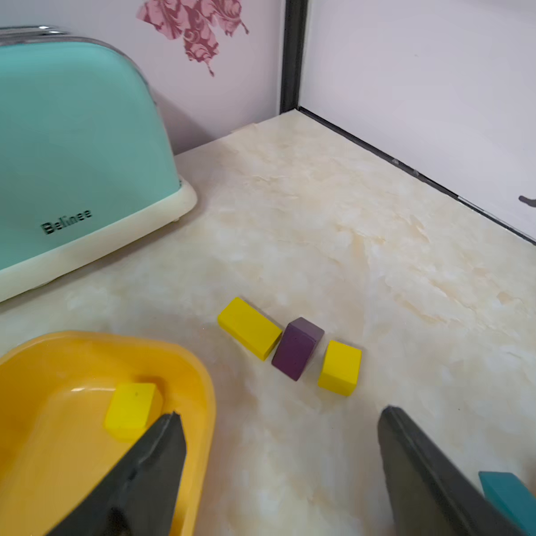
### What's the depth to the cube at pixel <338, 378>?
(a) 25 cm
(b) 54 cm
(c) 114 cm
a

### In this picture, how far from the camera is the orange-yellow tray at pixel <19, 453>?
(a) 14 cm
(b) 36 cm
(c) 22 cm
c

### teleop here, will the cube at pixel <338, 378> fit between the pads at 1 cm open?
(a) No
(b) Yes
a

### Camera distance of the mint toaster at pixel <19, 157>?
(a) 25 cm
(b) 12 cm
a

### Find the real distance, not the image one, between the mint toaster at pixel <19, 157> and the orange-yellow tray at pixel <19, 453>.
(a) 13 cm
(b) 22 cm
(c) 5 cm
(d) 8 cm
b

